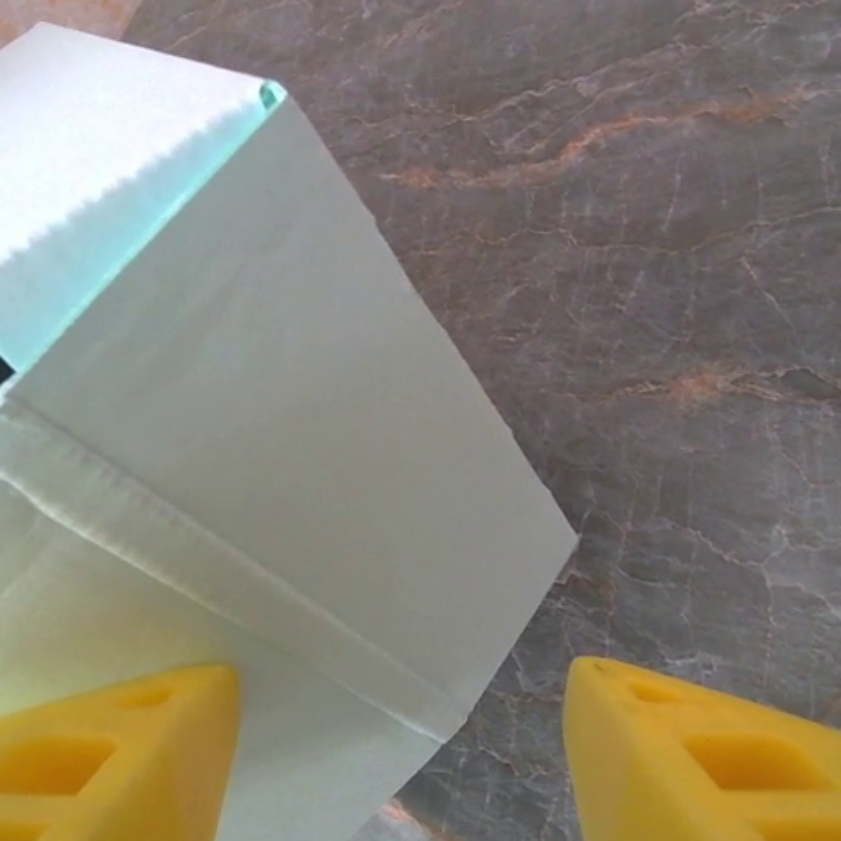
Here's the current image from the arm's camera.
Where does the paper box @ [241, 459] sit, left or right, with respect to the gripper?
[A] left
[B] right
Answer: [A]
